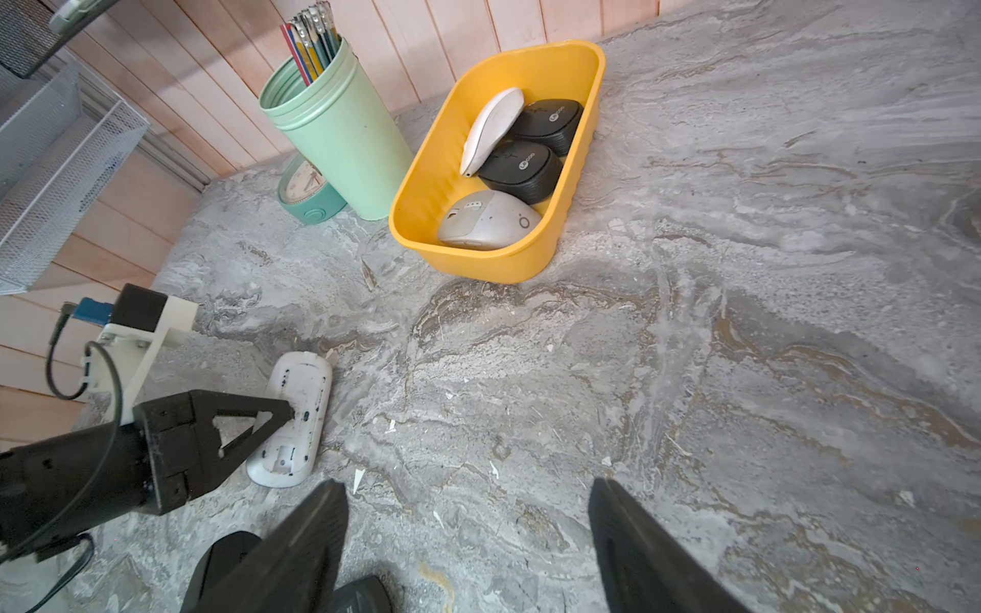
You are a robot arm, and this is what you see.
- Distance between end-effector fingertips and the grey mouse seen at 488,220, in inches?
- Approximately 9.9 in.
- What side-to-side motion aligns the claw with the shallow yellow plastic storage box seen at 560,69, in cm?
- Close to 9.0 cm to the right.
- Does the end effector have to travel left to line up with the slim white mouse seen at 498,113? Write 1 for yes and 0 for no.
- 0
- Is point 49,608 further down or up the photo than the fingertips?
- In the photo, point 49,608 appears further down.
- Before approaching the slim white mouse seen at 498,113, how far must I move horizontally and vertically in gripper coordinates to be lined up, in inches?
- In the gripper's frame, pointing the fingers straight at the slim white mouse seen at 498,113 calls for a shift of 1.0 in to the right and 3.6 in up.
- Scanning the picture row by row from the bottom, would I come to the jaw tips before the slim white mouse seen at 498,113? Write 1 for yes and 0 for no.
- 1.
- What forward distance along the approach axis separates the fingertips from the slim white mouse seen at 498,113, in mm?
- The slim white mouse seen at 498,113 is 352 mm ahead.
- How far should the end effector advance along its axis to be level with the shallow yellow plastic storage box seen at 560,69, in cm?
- Something like 36.1 cm.
